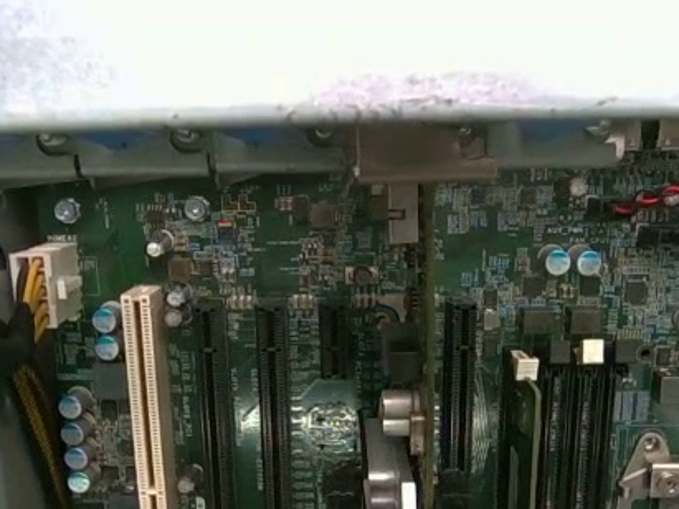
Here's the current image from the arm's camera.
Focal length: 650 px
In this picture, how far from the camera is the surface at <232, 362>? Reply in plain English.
Maybe 216 millimeters.

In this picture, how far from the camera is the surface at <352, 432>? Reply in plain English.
Maybe 219 millimeters.

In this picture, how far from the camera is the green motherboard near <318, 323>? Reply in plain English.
Maybe 214 millimeters.

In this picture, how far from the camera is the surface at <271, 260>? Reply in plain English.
Maybe 212 millimeters.

